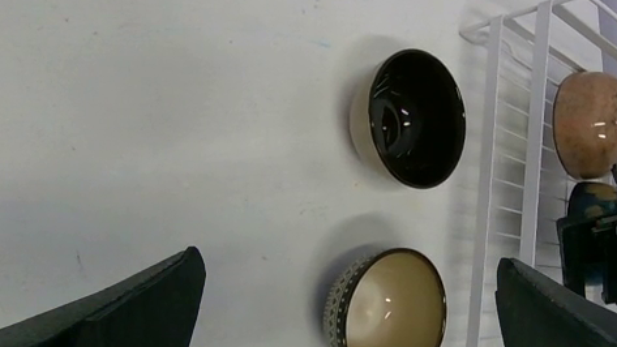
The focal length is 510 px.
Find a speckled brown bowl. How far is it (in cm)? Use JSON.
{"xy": [598, 114], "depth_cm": 55.4}
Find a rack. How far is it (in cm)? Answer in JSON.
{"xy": [534, 166], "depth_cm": 45.0}
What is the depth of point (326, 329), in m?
0.387
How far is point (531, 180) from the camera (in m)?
0.450
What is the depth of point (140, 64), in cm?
32.8
